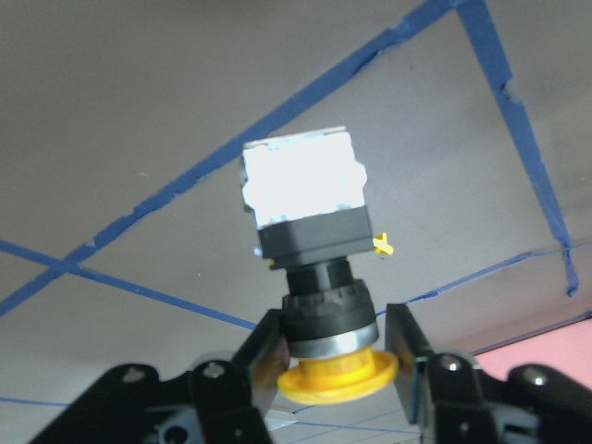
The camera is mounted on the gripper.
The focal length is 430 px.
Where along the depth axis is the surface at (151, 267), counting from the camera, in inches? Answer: 10.3
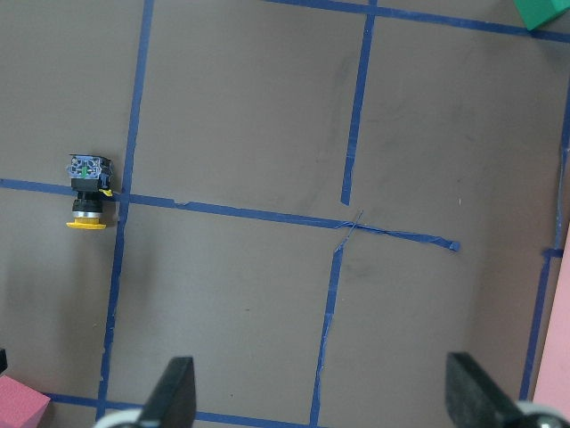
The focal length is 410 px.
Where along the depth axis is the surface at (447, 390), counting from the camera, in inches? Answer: 5.7
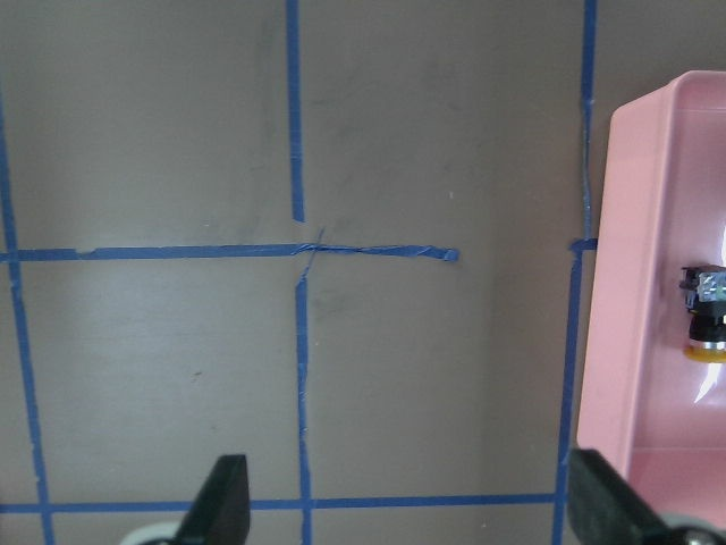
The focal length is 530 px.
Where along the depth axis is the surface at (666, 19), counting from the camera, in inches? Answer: 16.3
